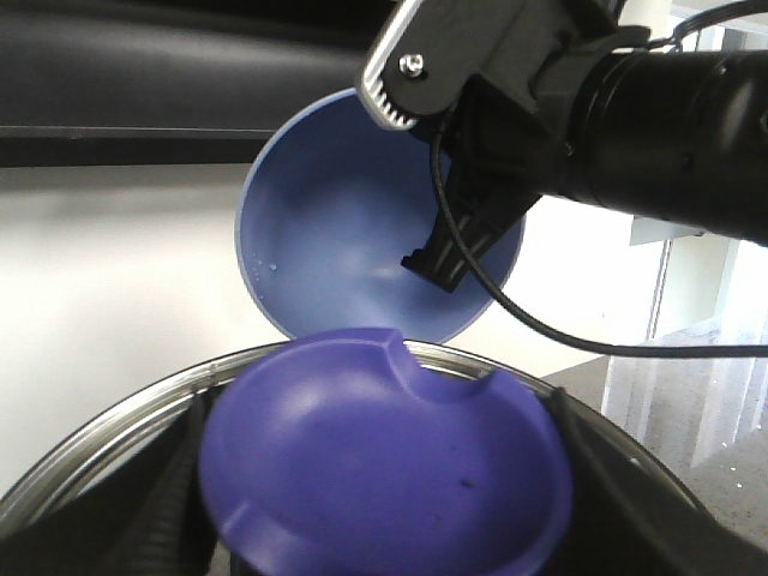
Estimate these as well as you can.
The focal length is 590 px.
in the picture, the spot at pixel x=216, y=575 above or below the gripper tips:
below
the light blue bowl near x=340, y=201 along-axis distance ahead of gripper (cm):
22
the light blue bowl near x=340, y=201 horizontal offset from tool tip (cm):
left by 2
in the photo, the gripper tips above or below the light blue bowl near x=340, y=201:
below
